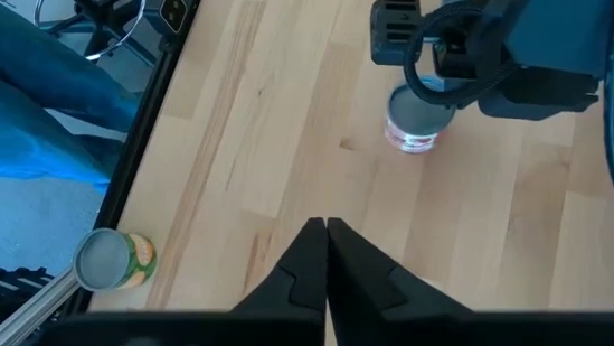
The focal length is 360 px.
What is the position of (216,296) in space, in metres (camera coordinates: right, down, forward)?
(-0.101, 0.137, 0.398)

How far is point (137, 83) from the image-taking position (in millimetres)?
1374

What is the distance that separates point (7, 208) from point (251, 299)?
1733 millimetres

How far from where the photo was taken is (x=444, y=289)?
375 mm

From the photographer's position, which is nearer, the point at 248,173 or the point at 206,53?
the point at 248,173

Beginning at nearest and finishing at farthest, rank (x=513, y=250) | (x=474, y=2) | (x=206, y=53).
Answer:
(x=474, y=2) → (x=513, y=250) → (x=206, y=53)

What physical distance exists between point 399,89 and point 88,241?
35.9 centimetres

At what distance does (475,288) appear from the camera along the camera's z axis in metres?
0.37

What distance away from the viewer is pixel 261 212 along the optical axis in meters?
0.41

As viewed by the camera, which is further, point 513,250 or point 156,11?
point 156,11

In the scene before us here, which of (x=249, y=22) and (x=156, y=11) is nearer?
(x=156, y=11)

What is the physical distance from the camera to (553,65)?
17.7 cm

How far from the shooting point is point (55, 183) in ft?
4.41

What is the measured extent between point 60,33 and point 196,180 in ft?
4.47

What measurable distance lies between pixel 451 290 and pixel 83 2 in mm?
1447

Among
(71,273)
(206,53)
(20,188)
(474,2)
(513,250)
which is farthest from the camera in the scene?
(20,188)

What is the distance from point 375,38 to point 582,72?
0.419ft

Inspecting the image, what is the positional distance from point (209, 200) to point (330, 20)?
0.887 feet

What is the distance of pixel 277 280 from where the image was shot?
6.7 centimetres

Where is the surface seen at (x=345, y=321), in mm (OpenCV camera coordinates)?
(8, 34, 82)

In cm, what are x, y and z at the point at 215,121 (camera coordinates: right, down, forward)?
(-11.5, -6.4, 44.9)

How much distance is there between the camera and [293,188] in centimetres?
41.7

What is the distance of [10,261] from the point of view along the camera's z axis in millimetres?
1290
